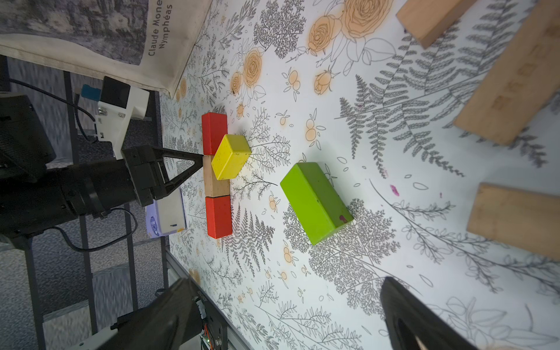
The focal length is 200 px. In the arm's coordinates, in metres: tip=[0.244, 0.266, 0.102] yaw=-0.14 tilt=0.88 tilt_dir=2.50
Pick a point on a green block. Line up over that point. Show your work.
Green block: at (323, 214)
Spot straight below the gripper: (368, 236)
Offset right in the image ~ -0.023 m
Offset up in the image ~ 0.018 m
Image right, in the arm's axes = (cos(yaw), sin(yaw)) = (cos(-0.14), sin(-0.14)) = (0.990, -0.140)
Image up, in the arm's axes = (-sin(yaw), cos(yaw)) = (0.140, 0.990)
Move = offset right * image right + offset up * image up = -0.023 * (0.990, -0.140) + 0.018 * (0.140, 0.990) = (-0.020, 0.021) m
Goal = tip + move = (0.244, 0.266) + (-0.020, 0.021) = (0.224, 0.287) m
Distance to move = sqrt((-0.020)**2 + 0.021**2) = 0.029 m
Lined up before moving (within 0.02 m)? 0.029 >= 0.02, so no
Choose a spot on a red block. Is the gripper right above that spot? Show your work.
Red block: at (214, 122)
Spot straight below the gripper: (368, 236)
Offset right in the image ~ -0.225 m
Offset up in the image ~ 0.110 m
Image right, in the arm's axes = (cos(yaw), sin(yaw)) = (cos(-0.14), sin(-0.14)) = (0.990, -0.140)
Image up, in the arm's axes = (-sin(yaw), cos(yaw)) = (0.140, 0.990)
Move = offset right * image right + offset up * image up = -0.225 * (0.990, -0.140) + 0.110 * (0.140, 0.990) = (-0.207, 0.140) m
Goal = tip + move = (0.244, 0.266) + (-0.207, 0.140) = (0.037, 0.406) m
Distance to move = sqrt((-0.207)**2 + 0.140**2) = 0.250 m
Lined up (within 0.02 m)? 0.250 >= 0.02, so no
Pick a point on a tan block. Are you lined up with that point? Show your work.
Tan block: at (216, 187)
Spot straight below the gripper: (368, 236)
Offset right in the image ~ -0.223 m
Offset up in the image ~ 0.016 m
Image right, in the arm's axes = (cos(yaw), sin(yaw)) = (cos(-0.14), sin(-0.14)) = (0.990, -0.140)
Image up, in the arm's axes = (-sin(yaw), cos(yaw)) = (0.140, 0.990)
Move = offset right * image right + offset up * image up = -0.223 * (0.990, -0.140) + 0.016 * (0.140, 0.990) = (-0.219, 0.047) m
Goal = tip + move = (0.244, 0.266) + (-0.219, 0.047) = (0.025, 0.313) m
Distance to move = sqrt((-0.219)**2 + 0.047**2) = 0.224 m
Lined up (within 0.02 m)? 0.224 >= 0.02, so no
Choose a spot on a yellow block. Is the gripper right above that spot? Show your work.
Yellow block: at (234, 151)
Spot straight below the gripper: (368, 236)
Offset right in the image ~ -0.161 m
Offset up in the image ~ 0.067 m
Image right, in the arm's axes = (cos(yaw), sin(yaw)) = (cos(-0.14), sin(-0.14)) = (0.990, -0.140)
Image up, in the arm's axes = (-sin(yaw), cos(yaw)) = (0.140, 0.990)
Move = offset right * image right + offset up * image up = -0.161 * (0.990, -0.140) + 0.067 * (0.140, 0.990) = (-0.150, 0.089) m
Goal = tip + move = (0.244, 0.266) + (-0.150, 0.089) = (0.094, 0.355) m
Distance to move = sqrt((-0.150)**2 + 0.089**2) = 0.174 m
Lined up (within 0.02 m)? 0.174 >= 0.02, so no
